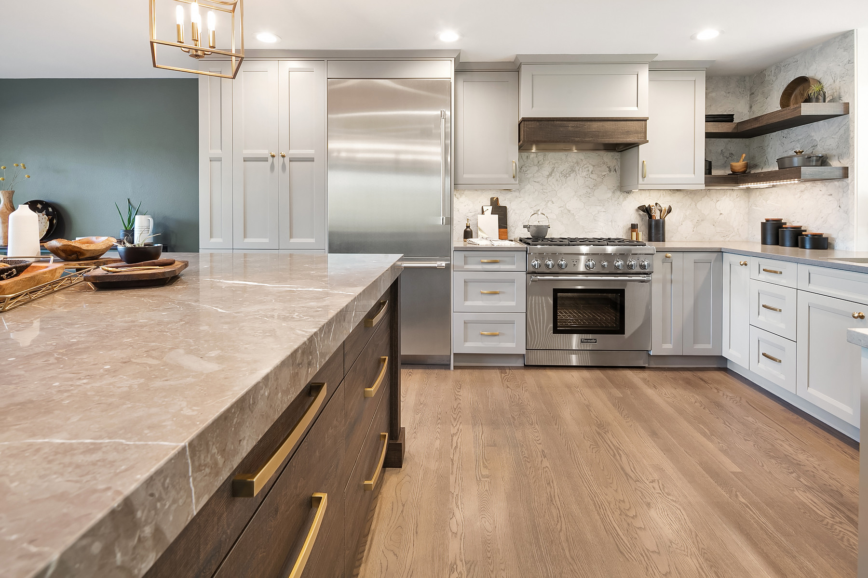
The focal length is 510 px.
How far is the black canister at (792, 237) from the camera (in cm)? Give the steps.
Opposite edges: (778, 231), (803, 231)
Real size ≈ 17.4 cm
Apparent size = 803 - 778 = 25 px
Distance from the camera = focal length × real size / apparent size = 510 × 17.4 / 25 = 355.0 cm
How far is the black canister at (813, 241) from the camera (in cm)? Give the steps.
Opposite edges: (798, 240), (828, 241)
Real size ≈ 19.4 cm
Apparent size = √((828 - 798)² + (241 - 240)²) = 30 px
Distance from the camera = focal length × real size / apparent size = 510 × 19.4 / 30 = 329.8 cm
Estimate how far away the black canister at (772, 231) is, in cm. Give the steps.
Opposite edges: (772, 218), (772, 245)
Real size ≈ 19.4 cm
Apparent size = 245 - 218 = 27 px
Distance from the camera = focal length × real size / apparent size = 510 × 19.4 / 27 = 366.4 cm
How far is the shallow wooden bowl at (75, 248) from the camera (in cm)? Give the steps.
Opposite edges: (44, 245), (115, 240)
Real size ≈ 21.9 cm
Apparent size = √((115 - 44)² + (245 - 240)²) = 71 px
Distance from the camera = focal length × real size / apparent size = 510 × 21.9 / 71 = 157.3 cm
